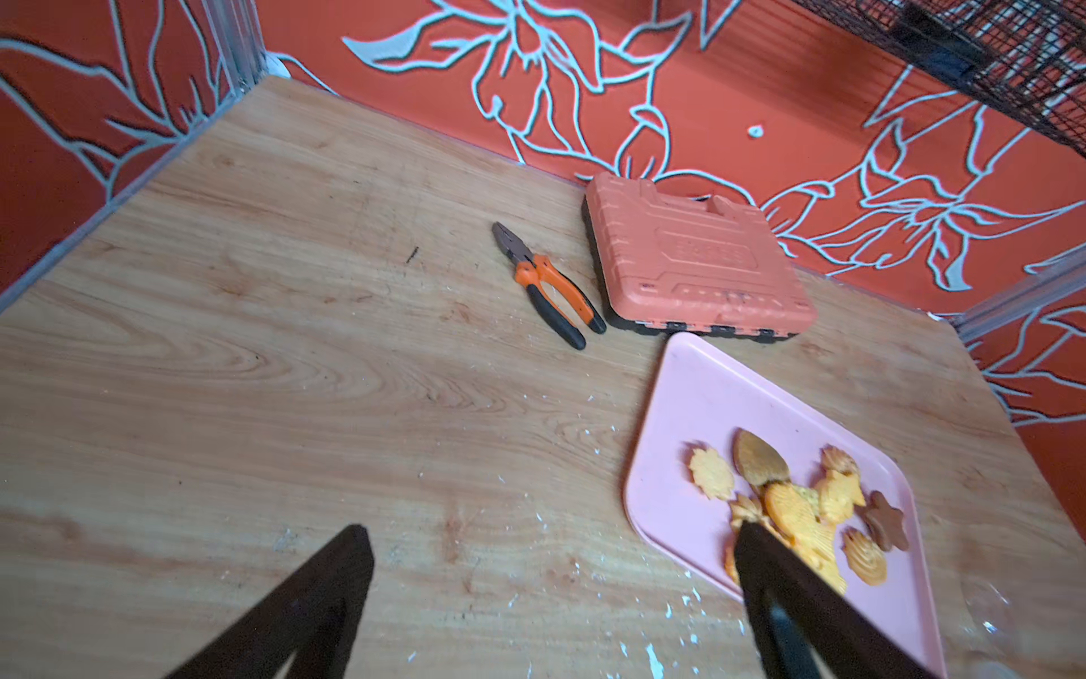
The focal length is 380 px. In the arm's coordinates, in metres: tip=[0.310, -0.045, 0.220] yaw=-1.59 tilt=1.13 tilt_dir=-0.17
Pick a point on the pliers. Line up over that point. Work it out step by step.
Pliers: pixel (537, 270)
Going straight down, the gripper lands at: (452, 597)
Offset right in the image ≈ 0.046 m
Offset up in the image ≈ 0.271 m
Image right, in the arm's axes = (cos(yaw), sin(yaw)) = (cos(-1.59), sin(-1.59)) = (-0.019, -1.000)
Image up, in the arm's axes = (-sin(yaw), cos(yaw)) = (1.000, -0.019)
Move = offset right × image right + offset up × image up = 0.046 × (-0.019, -1.000) + 0.271 × (1.000, -0.019) = (0.270, -0.051) m
New position = tip + move = (0.310, -0.045) + (0.270, -0.051) = (0.580, -0.096) m
Length of the move = √(0.270² + (-0.051)²) = 0.275 m
Already lined up (within 0.02 m)? 0.275 ≥ 0.02, so no
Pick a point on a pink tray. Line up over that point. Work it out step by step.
Pink tray: pixel (710, 397)
Going straight down, the gripper lands at: (452, 597)
Offset right in the image ≈ 0.247 m
Offset up in the image ≈ 0.171 m
Image right, in the arm's axes = (cos(yaw), sin(yaw)) = (cos(-1.59), sin(-1.59)) = (-0.019, -1.000)
Image up, in the arm's axes = (-sin(yaw), cos(yaw)) = (1.000, -0.019)
Move = offset right × image right + offset up × image up = 0.247 × (-0.019, -1.000) + 0.171 × (1.000, -0.019) = (0.166, -0.250) m
New position = tip + move = (0.310, -0.045) + (0.166, -0.250) = (0.476, -0.295) m
Length of the move = √(0.166² + (-0.250)²) = 0.300 m
Already lined up (within 0.02 m)? 0.300 ≥ 0.02, so no
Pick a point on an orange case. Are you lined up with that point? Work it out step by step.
Orange case: pixel (696, 270)
Going straight down, the gripper lands at: (452, 597)
Offset right in the image ≈ 0.216 m
Offset up in the image ≈ 0.283 m
Image right, in the arm's axes = (cos(yaw), sin(yaw)) = (cos(-1.59), sin(-1.59)) = (-0.019, -1.000)
Image up, in the arm's axes = (-sin(yaw), cos(yaw)) = (1.000, -0.019)
Move = offset right × image right + offset up × image up = 0.216 × (-0.019, -1.000) + 0.283 × (1.000, -0.019) = (0.279, -0.221) m
New position = tip + move = (0.310, -0.045) + (0.279, -0.221) = (0.589, -0.266) m
Length of the move = √(0.279² + (-0.221)²) = 0.356 m
Lined up (within 0.02 m)? 0.356 ≥ 0.02, so no
